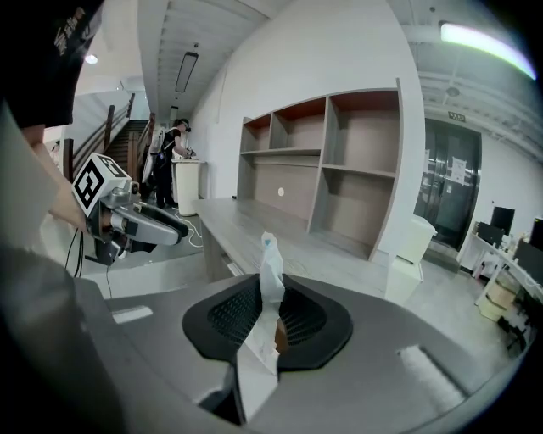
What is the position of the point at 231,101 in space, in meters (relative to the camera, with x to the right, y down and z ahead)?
(-0.468, -1.279, 1.141)

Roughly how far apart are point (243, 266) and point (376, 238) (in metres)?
0.491

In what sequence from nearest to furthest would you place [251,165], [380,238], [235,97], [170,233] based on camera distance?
[170,233]
[380,238]
[251,165]
[235,97]

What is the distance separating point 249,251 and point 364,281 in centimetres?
31.6

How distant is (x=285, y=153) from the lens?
621 mm

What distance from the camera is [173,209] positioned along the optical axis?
1701 millimetres

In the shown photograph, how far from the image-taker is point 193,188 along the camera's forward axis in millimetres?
1529

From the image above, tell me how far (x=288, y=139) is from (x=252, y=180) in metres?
0.408

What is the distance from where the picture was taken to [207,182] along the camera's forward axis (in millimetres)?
1891

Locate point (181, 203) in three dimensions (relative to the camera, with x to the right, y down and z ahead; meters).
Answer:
(-1.229, -0.129, 1.511)

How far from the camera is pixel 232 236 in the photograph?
1.363ft

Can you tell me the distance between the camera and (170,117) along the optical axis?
8.484 feet

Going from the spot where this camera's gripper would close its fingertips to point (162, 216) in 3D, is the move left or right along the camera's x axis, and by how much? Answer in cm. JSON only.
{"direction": "left", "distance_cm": 20.3}

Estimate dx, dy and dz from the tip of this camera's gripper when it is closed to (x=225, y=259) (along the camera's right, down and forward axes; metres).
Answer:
(-0.352, 0.302, 0.805)

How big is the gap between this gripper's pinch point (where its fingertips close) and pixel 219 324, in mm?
58

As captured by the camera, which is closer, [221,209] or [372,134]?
[372,134]

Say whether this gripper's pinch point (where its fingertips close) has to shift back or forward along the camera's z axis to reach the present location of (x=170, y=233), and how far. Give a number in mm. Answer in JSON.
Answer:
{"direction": "forward", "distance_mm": 41}

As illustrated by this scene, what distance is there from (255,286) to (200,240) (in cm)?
121.6

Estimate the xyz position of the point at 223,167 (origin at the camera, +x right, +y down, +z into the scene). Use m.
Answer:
(-0.563, -0.533, 1.379)

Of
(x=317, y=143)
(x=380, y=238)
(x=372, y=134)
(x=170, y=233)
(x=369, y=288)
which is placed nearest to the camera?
(x=170, y=233)

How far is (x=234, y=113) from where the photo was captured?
110.3cm

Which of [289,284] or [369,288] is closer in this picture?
[289,284]

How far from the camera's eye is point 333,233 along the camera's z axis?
526 millimetres

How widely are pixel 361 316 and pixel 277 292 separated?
6.1 centimetres

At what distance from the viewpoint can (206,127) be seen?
181.8cm

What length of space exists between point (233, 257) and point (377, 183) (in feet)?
1.806

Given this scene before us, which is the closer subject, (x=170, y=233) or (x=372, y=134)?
(x=170, y=233)
